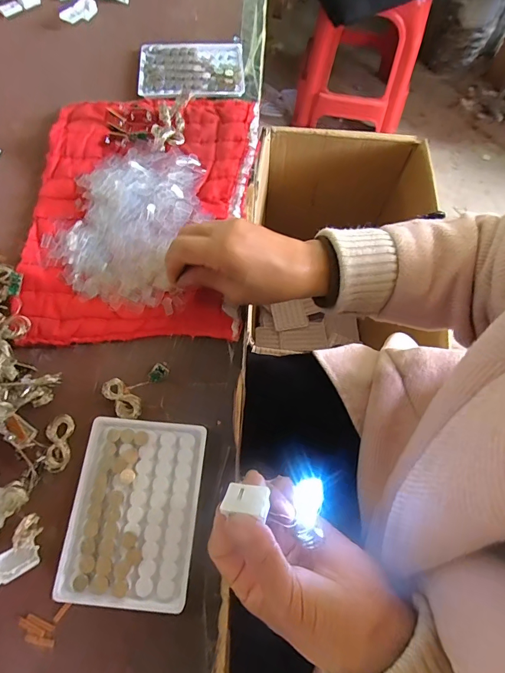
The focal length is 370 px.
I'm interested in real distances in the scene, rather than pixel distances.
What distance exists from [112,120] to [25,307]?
0.782 ft

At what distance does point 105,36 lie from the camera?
1.686 ft

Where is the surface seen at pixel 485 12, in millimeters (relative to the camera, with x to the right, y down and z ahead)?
(909, -1263, 1456)

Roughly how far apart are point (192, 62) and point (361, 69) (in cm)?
142.6

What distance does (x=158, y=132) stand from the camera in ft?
1.35

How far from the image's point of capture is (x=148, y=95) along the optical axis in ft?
1.50

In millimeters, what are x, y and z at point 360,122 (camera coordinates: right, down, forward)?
(391, -779, 1357)

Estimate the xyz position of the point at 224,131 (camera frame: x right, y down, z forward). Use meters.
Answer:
(-0.033, -0.242, 0.440)

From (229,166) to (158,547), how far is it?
0.38 meters

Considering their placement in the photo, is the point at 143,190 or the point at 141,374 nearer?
the point at 141,374

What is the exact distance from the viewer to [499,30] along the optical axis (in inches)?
61.60

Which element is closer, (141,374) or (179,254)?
(179,254)

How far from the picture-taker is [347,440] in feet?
1.49

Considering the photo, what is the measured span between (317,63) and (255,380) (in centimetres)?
125.3

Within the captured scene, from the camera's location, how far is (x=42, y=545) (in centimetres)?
28.5

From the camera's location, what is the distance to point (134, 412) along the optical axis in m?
0.32

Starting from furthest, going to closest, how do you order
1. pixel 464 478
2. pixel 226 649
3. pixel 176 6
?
pixel 176 6, pixel 226 649, pixel 464 478

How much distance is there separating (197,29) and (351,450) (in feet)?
1.97

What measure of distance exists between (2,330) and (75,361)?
2.75 inches

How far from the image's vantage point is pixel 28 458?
29.7cm

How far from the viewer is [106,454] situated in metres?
0.30

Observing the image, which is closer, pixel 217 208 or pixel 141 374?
pixel 141 374

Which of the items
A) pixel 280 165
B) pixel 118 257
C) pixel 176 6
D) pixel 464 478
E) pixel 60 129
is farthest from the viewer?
pixel 280 165
